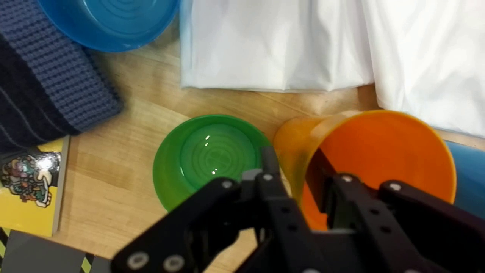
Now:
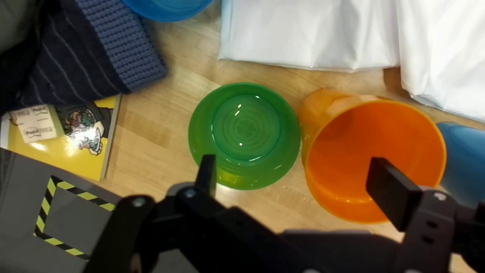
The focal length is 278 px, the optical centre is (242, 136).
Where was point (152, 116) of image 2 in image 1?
[109, 156]
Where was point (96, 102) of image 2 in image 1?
[39, 146]
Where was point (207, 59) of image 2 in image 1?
[168, 87]
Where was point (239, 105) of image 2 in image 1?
[207, 136]
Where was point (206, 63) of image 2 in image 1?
[167, 92]
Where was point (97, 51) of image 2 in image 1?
[34, 90]
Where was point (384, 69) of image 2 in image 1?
[358, 88]
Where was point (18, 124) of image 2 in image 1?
out of view
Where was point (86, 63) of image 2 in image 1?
[21, 104]
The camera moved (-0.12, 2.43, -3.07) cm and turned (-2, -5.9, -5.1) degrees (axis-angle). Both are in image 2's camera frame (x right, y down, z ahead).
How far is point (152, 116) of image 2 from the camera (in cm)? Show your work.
Same point in image 1: (109, 156)
Lens distortion: small
Corrected for the turn = (109, 156) rotated by (2, 5.9, 5.1) degrees = (142, 135)
Shift in y = 135 - 116 = 19 px
Pixels from centre = 135 - 136 = -1 px
Depth = (focal length * move down - pixels from centre * move ahead) / shift = (278 * 2.43 - (-1) * (-3.07)) / 19 = (675.54 - 3.07) / 19 = 672.47 / 19 = 35.4 cm
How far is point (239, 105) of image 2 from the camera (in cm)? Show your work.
Same point in image 1: (207, 136)
Lens distortion: small
Corrected for the turn = (207, 136) rotated by (2, 5.9, 5.1) degrees = (236, 125)
Shift in y = 125 - 105 = 20 px
Pixels from centre = 125 - 136 = -11 px
Depth = (focal length * move down - pixels from centre * move ahead) / shift = (278 * 2.43 - (-11) * (-3.07)) / 20 = (675.54 - 33.77) / 20 = 641.77 / 20 = 32.1 cm
